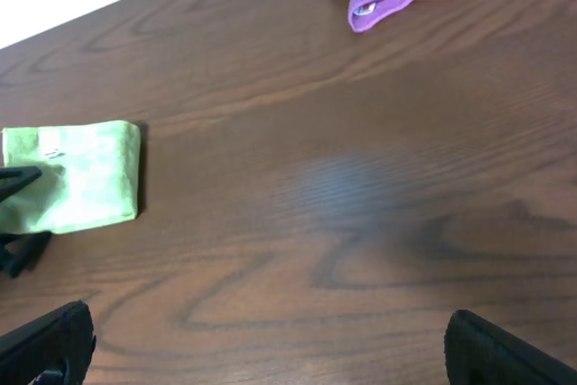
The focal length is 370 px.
With respect to the gripper, is the purple cloth at column 361, row 26 located on the left or on the right? Answer: right
What is the depth gap between the gripper fingertips and the purple cloth at column 361, row 26, along the approach direction only? Answer: 40.8cm
Which vertical way does the arm shift, in its camera's picture, to aim straight at the purple cloth at column 361, row 26? Answer: up
